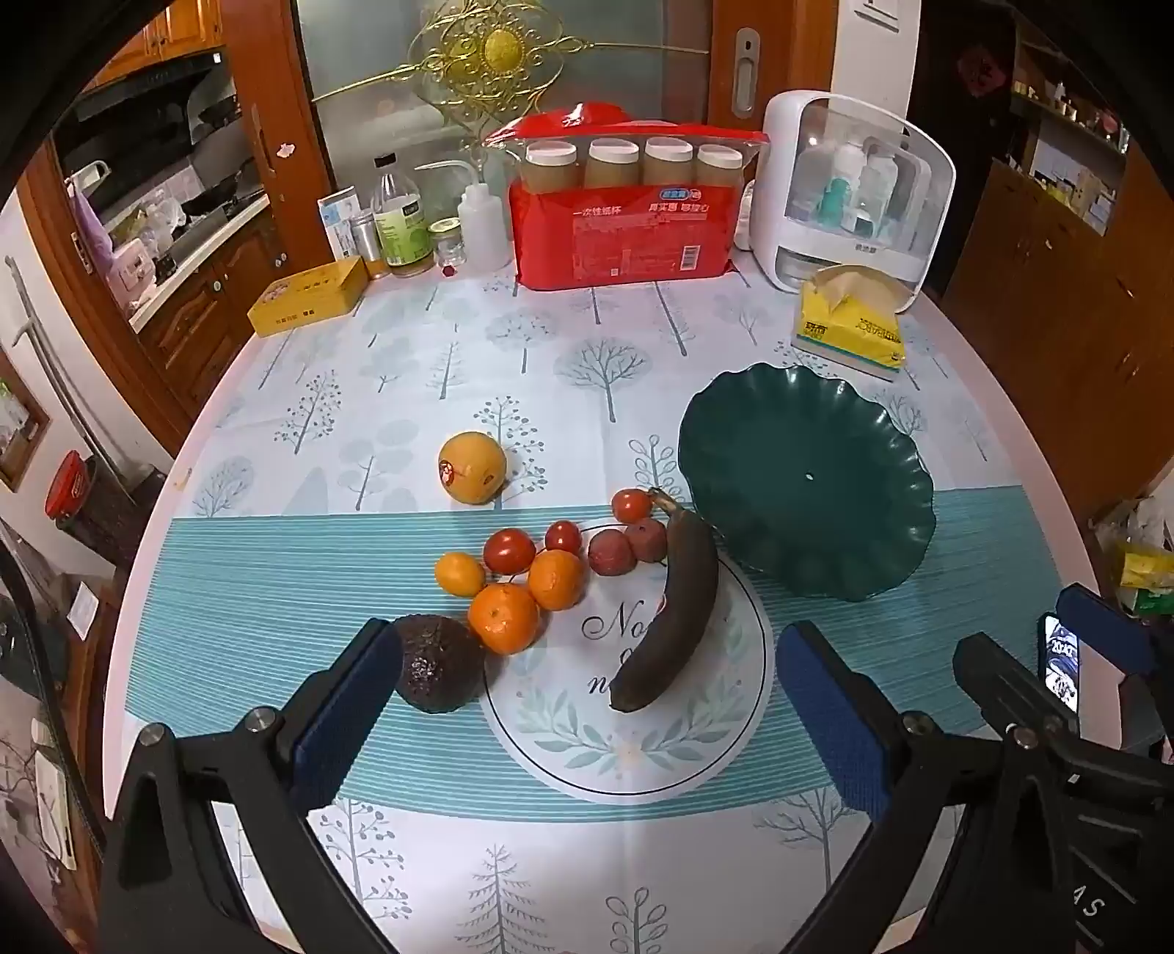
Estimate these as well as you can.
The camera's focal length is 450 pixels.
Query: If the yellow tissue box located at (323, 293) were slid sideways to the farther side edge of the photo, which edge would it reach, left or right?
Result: right
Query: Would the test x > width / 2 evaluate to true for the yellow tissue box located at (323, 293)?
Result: no
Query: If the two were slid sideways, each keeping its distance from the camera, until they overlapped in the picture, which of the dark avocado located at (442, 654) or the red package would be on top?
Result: the dark avocado
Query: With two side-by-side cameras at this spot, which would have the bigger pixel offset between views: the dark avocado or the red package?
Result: the dark avocado
